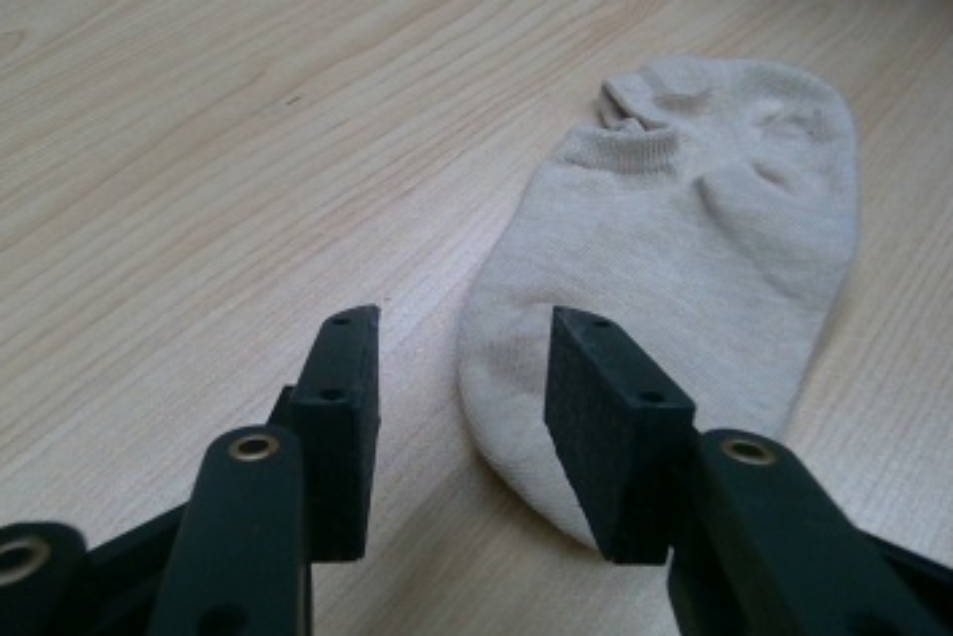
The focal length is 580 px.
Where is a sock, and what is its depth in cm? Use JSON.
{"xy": [683, 232], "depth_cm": 16.9}
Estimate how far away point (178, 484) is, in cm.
13.7
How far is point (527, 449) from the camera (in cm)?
13.6
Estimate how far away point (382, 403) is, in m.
0.148
